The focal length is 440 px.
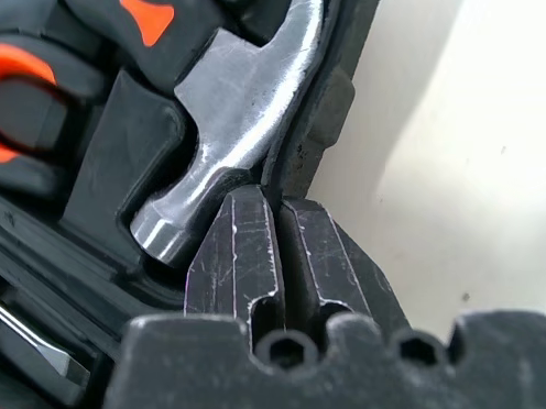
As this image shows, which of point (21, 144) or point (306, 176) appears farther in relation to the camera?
point (21, 144)

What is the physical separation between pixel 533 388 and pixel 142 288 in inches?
3.77

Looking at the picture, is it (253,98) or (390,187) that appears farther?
(390,187)

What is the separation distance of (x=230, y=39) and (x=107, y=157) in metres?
0.05

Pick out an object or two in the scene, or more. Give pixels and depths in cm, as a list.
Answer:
- hammer [244, 117]: 10.5 cm

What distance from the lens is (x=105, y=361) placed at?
12.5cm

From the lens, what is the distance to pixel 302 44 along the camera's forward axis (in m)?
0.10

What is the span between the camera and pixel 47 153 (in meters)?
0.15

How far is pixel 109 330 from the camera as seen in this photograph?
0.396ft

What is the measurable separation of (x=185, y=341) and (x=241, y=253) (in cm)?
2.1

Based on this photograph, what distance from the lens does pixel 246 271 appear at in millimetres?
66

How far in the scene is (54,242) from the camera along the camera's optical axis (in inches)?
5.18

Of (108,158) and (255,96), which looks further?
(108,158)

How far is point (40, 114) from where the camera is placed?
146mm

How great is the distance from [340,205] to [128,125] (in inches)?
2.67

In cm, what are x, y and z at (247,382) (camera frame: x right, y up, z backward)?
(-0.3, -1.9, -4.7)

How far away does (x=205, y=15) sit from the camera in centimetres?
12.0

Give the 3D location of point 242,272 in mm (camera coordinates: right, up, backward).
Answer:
(-5, -10, -66)
